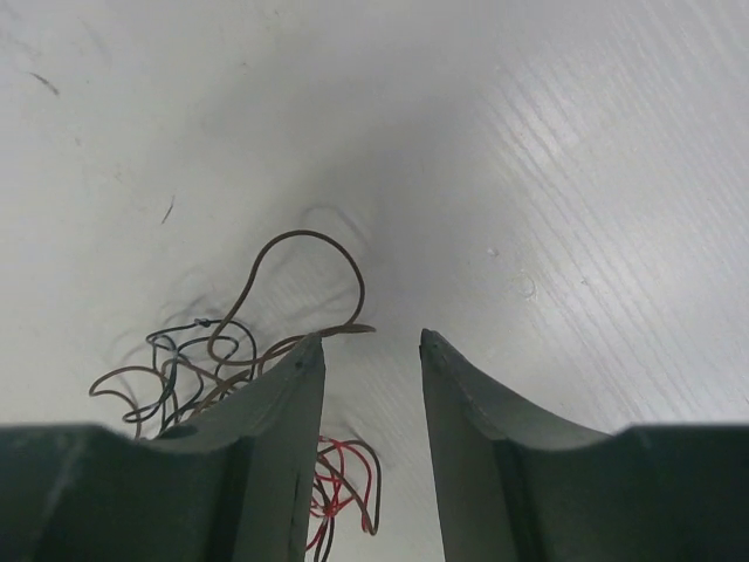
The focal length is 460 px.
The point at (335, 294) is 0.000 m above the table.
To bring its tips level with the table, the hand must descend 0.040 m.
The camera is 0.174 m above the table.
